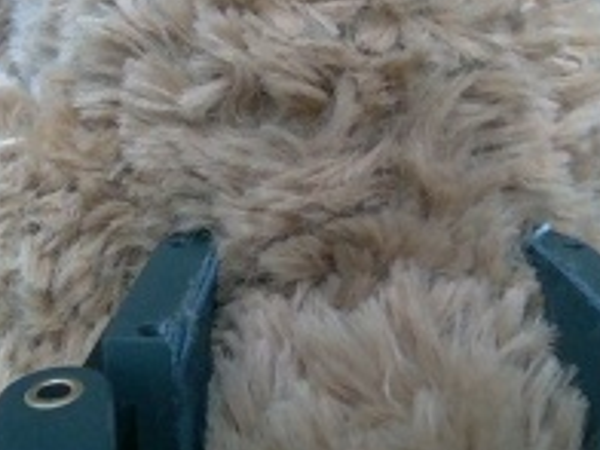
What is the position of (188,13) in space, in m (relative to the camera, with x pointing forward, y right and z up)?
(0.097, -0.016, 0.031)

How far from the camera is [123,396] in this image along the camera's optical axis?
0.232 feet

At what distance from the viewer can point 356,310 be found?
0.292ft

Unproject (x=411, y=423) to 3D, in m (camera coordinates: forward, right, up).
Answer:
(0.082, 0.014, -0.025)

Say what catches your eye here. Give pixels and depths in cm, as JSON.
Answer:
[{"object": "bear", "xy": [335, 123], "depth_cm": 9.3}]

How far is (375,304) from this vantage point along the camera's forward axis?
89 mm

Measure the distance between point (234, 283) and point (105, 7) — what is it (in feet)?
0.15

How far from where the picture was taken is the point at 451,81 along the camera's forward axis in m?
0.09

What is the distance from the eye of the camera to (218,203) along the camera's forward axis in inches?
3.70

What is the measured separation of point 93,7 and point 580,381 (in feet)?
0.29

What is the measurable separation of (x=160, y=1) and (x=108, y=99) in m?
0.02

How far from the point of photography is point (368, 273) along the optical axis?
0.09 meters

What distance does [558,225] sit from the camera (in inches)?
3.81

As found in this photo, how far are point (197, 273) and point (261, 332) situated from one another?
0.040 feet

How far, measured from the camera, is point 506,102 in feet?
0.31
